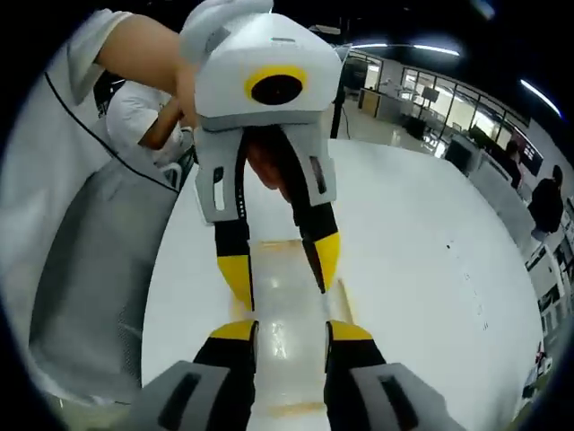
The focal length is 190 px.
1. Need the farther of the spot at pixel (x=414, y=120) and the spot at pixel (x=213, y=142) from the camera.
spot at pixel (x=414, y=120)
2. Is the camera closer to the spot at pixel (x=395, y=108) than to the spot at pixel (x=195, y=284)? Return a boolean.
false
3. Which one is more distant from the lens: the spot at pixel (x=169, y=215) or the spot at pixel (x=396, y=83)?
spot at pixel (x=396, y=83)
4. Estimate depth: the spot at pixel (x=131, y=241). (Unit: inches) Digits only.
9.7
